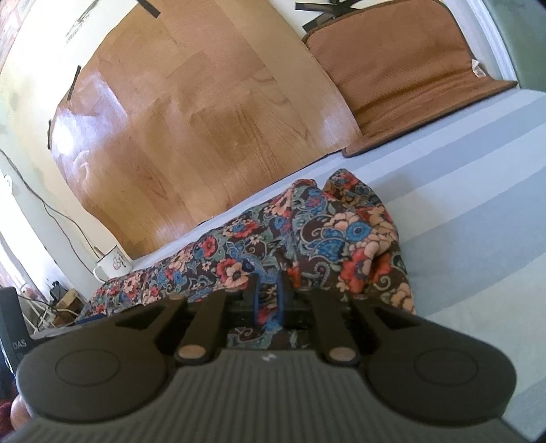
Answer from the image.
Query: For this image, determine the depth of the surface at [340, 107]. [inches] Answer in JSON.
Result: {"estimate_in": 16}
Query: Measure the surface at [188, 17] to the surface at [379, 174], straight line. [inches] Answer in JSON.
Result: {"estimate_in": 18}
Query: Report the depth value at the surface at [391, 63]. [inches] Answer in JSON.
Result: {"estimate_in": 14}
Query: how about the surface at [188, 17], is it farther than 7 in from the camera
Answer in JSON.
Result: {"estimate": true}
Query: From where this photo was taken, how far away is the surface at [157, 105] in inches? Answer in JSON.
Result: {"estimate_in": 17}
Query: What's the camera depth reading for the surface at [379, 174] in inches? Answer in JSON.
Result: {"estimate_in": 9}
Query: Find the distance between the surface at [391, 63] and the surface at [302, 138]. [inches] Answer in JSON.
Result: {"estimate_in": 9}
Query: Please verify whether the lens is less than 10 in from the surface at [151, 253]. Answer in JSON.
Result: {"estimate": false}
